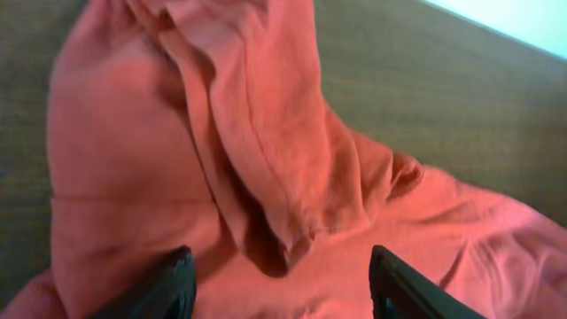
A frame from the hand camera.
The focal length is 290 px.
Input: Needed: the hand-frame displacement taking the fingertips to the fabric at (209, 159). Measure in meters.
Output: 0.030 metres to the left, 0.020 metres up, 0.035 metres forward
